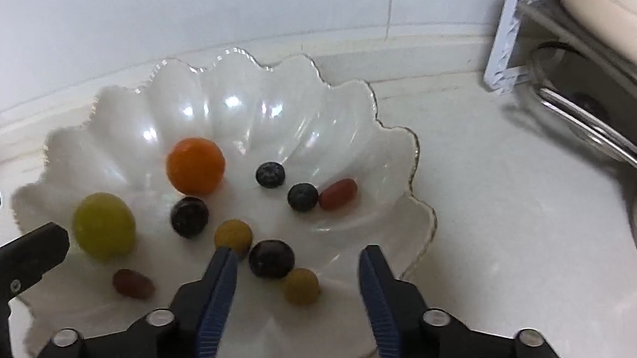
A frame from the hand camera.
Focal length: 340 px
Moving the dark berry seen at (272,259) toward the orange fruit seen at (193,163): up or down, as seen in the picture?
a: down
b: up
b
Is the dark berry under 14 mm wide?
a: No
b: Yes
a
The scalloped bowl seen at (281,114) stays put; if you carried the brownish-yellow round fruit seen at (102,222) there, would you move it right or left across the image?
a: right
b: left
a
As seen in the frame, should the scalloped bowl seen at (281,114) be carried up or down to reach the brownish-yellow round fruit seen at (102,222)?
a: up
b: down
b
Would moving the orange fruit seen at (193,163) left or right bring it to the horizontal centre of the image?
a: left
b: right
b
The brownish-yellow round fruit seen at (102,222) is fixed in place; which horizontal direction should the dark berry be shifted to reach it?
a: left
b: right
a
